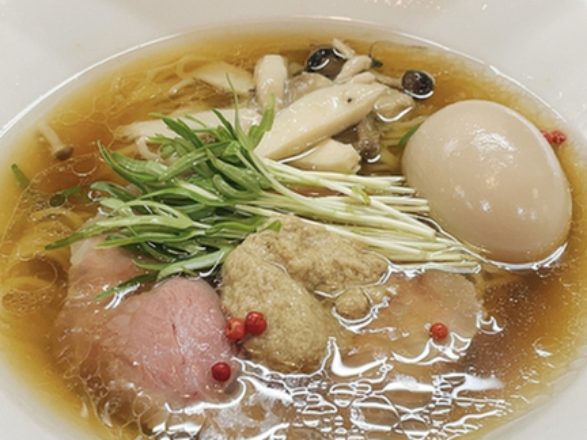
> What's the range from the camera to the chashu pork slice located at (139, 332) in m? No need to be exact.
It's roughly 0.30 m from the lens.
> What's the camera's distance to the soft boiled egg located at (491, 181) in m? No need to be exact.
About 0.32 m from the camera.
> If I'm looking through this camera, how far away is the mushroom slice located at (318, 118) in m? No need to be exact.
Estimated at 0.35 m.
> Need depth of the point at (275, 287) from the camera. (in m) No need to be exact.
That's 0.30 m.
> How far would I have to move to get from the soft boiled egg located at (491, 181) to the mushroom slice located at (318, 118) in a straight line in m? No need to be exact.
Best guess: 0.06 m.
> What's the camera's distance to the ramen soup located at (296, 255) in m? No need to be exact.
Depth: 0.31 m.
